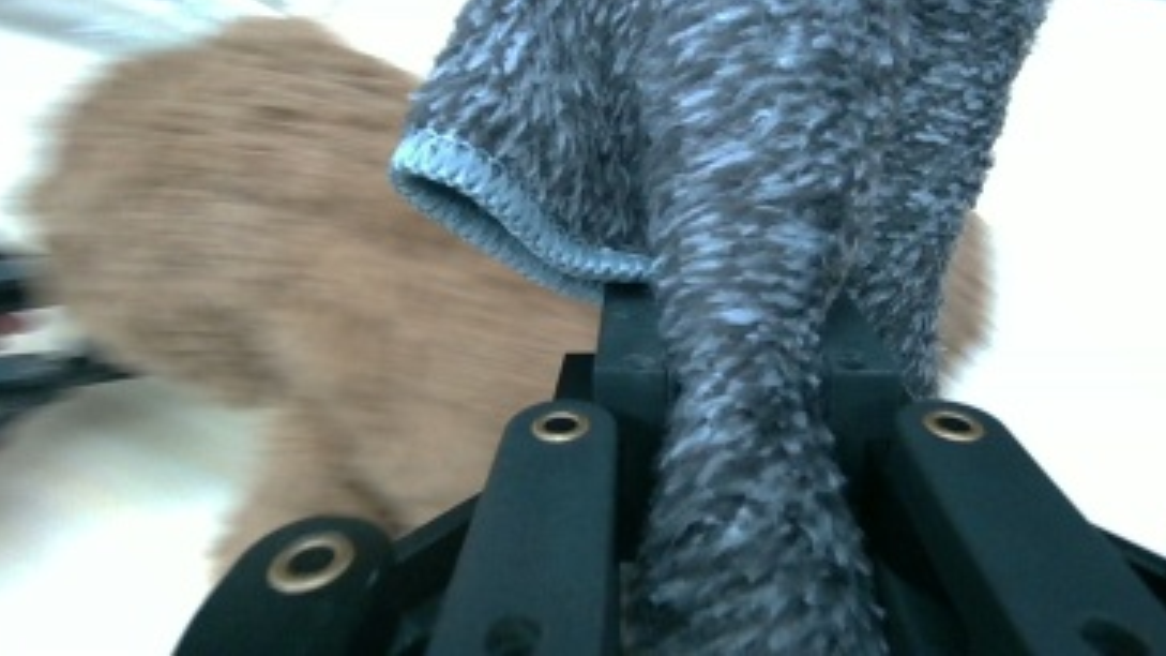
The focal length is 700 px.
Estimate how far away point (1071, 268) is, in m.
0.29
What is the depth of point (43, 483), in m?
0.28
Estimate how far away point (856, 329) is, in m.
0.09
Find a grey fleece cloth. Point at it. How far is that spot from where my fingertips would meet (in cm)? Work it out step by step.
Where the fingertips would meet: pixel (709, 310), depth ≈ 11.2 cm
Grey fleece cloth: pixel (708, 110), depth ≈ 8.5 cm
Forward = object depth − fingertip depth = 8.5 − 11.2 = -2.7 cm
Right of the fingertips ≈ -0.2 cm
Down from the fingertips ≈ -2.6 cm
Total distance = √(forward² + right² + down²) = √((-2.7)² + (-0.2)² + (-2.6)²) = 3.8 cm
